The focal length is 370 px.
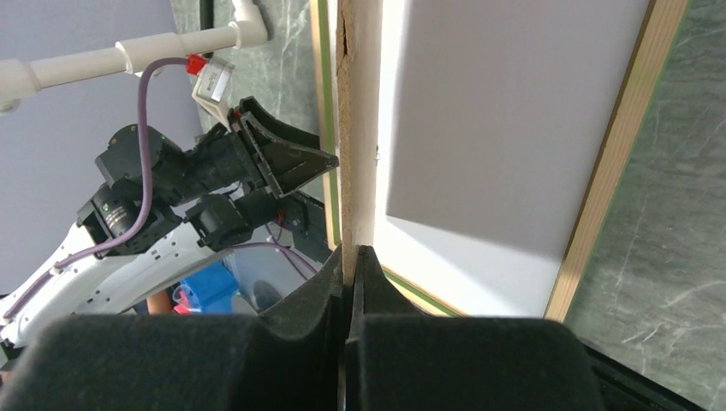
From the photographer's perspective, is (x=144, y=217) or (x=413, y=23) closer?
(x=413, y=23)

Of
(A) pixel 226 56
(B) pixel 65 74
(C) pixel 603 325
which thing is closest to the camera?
(C) pixel 603 325

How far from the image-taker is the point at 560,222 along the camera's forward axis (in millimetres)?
327

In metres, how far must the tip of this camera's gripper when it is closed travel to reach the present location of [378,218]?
0.354

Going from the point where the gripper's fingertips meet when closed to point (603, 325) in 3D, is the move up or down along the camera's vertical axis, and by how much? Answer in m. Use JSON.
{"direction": "down", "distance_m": 0.093}

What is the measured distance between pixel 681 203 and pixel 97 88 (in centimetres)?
85.4

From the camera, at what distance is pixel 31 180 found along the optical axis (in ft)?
2.139

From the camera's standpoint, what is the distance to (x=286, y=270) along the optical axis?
2.589 feet

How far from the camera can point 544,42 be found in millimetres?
280

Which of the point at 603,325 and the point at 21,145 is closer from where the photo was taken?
the point at 603,325

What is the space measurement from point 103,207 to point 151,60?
174 millimetres

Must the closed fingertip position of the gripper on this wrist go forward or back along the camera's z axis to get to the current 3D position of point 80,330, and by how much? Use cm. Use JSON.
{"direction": "back", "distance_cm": 11.6}

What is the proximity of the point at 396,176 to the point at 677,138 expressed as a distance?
0.871ft

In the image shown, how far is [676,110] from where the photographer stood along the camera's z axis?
24.2 centimetres

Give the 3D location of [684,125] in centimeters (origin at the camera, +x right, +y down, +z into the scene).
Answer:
(20.8, -5.2, 24.3)

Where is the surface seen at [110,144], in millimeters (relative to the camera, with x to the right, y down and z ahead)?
(-256, -59, 364)

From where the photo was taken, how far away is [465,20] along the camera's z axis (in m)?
0.315

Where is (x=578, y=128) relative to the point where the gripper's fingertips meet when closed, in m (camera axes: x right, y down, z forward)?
(0.168, -0.077, 0.138)

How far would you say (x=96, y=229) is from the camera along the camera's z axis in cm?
42.0

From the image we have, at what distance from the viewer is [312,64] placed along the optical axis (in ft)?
1.559

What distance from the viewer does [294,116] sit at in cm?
54.8

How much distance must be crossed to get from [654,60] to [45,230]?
0.929m

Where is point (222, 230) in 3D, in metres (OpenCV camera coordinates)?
(-0.230, 0.042, 0.579)

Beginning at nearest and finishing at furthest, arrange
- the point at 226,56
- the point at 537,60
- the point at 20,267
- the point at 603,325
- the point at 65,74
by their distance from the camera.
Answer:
the point at 537,60, the point at 603,325, the point at 65,74, the point at 226,56, the point at 20,267

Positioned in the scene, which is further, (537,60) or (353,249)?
(537,60)

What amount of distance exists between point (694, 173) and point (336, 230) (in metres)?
0.426

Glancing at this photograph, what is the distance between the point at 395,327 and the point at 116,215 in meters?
0.468
